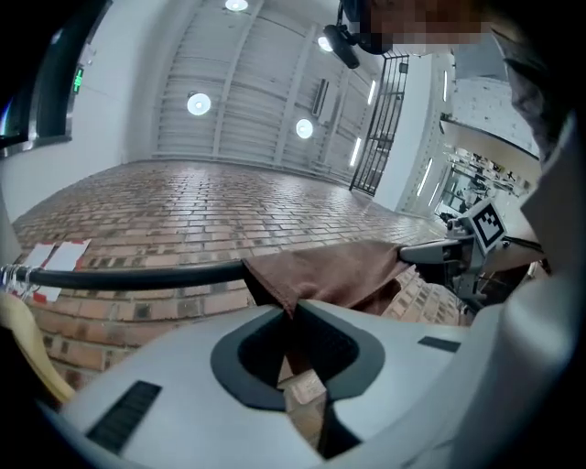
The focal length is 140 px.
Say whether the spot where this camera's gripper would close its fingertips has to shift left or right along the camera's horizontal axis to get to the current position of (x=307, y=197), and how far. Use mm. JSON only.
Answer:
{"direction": "right", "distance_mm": 165}

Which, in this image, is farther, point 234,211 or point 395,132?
point 395,132

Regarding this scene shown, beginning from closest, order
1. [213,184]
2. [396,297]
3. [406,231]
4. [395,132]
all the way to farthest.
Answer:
[396,297]
[213,184]
[406,231]
[395,132]

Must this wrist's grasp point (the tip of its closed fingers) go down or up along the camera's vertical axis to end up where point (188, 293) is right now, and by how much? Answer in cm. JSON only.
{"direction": "down", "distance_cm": 10.6}

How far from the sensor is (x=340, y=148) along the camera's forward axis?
4.96m

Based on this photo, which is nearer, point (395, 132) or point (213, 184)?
point (213, 184)

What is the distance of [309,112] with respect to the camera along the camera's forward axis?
12.454ft

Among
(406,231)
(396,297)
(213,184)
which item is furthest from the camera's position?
(406,231)

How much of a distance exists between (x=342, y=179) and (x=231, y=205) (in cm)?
555.4

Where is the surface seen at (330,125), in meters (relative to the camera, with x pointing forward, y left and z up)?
(4.352, -1.438, 3.972)

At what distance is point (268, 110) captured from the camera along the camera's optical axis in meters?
3.30

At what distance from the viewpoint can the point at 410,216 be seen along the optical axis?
3.13m

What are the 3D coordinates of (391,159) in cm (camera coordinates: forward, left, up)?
(267.0, -238.8, 172.0)

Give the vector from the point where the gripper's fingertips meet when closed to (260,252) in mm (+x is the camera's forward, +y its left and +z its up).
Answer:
(402, 127, -26)

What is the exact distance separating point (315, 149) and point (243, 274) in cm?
553.8

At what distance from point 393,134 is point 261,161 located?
3.76 m

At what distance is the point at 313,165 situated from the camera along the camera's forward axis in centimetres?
488.7

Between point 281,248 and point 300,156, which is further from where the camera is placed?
point 300,156

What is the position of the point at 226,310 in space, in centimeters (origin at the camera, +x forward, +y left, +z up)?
(28.8, 15.7, -19.0)

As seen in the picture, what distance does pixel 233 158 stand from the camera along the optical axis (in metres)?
3.41

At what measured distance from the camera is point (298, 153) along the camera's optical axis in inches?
174.67

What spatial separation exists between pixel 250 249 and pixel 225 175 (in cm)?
154.4

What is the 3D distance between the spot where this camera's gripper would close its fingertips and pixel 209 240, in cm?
50.3

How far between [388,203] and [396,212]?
278 millimetres

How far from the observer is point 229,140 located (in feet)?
10.69

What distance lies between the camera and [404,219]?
232.5 cm

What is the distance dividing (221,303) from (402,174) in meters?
3.82
